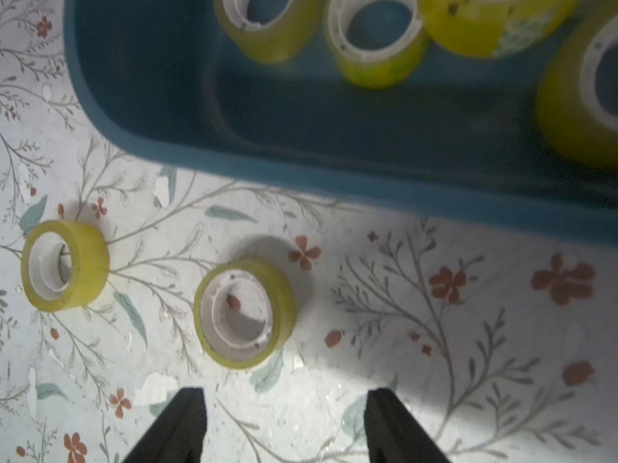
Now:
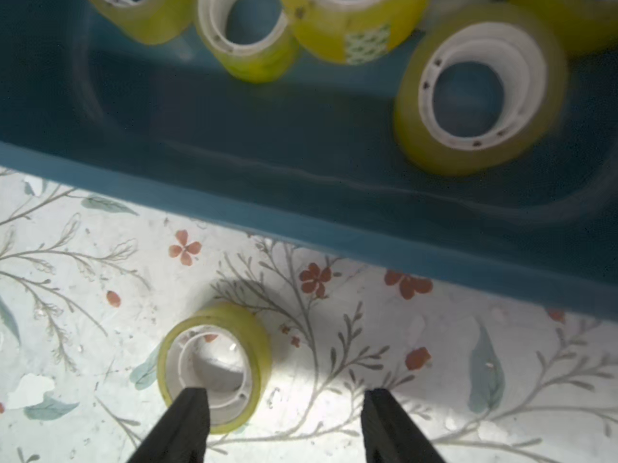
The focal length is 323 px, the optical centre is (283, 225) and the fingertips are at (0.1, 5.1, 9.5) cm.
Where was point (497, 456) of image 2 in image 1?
out of view
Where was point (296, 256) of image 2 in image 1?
[425, 260]
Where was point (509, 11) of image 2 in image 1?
out of view
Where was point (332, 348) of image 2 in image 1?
[470, 358]
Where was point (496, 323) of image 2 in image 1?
out of view
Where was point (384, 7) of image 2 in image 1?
out of view
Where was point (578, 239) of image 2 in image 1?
out of view
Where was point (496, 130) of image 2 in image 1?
out of view
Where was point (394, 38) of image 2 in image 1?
[552, 24]
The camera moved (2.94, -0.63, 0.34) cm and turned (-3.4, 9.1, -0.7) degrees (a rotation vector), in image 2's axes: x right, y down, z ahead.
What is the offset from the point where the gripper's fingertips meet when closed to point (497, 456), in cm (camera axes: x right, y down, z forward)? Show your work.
Match in image 1: out of view, so can't triangulate
Depth ≈ 11.7 cm
Right of the camera ≈ 7.8 cm
Down from the camera ≈ 7.8 cm
From the fingertips = (right, down, depth) − fingertips = (7.8, 7.8, 11.7) − (0.1, 5.1, 9.5) = (7.7, 2.7, 2.2) cm
If I closed now, would that point be between the fingertips? no
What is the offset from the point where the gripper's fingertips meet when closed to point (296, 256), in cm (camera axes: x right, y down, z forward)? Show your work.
Match in image 1: (425, 260)
Lens distortion: small
With the camera's turn undone = (425, 260) rotated by (3.4, -9.1, 0.7) degrees = (367, 241)
Parallax in x = 367 − 296 = 71 px
Pixels from centre = 367 − 283 = 84 px
Depth = (focal length × move right − pixels from centre × move ahead) ÷ parallax = (323 × 2.94 − 84 × 0.34) ÷ 71 = (949.62 − 28.56) ÷ 71 = 921.06 ÷ 71 = 13.0 cm
Right of the camera = (x − centre x) × depth ÷ focal length = (296 − 283) × 13.0 ÷ 323 = 0.5 cm
Down from the camera = (y − centre y) × depth ÷ focal length = (256 − 225) × 13.0 ÷ 323 = 1.2 cm
From the fingertips = (right, down, depth) − fingertips = (0.5, 1.2, 13.0) − (0.1, 5.1, 9.5) = (0.4, -3.9, 3.5) cm
If I closed now, would that point be between the fingertips? no
